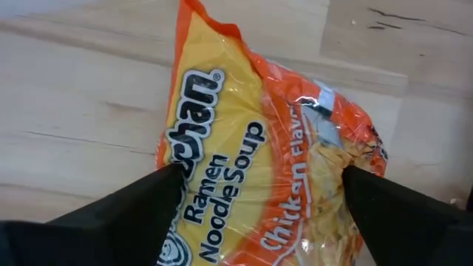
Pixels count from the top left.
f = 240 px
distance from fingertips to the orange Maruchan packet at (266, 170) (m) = 0.01
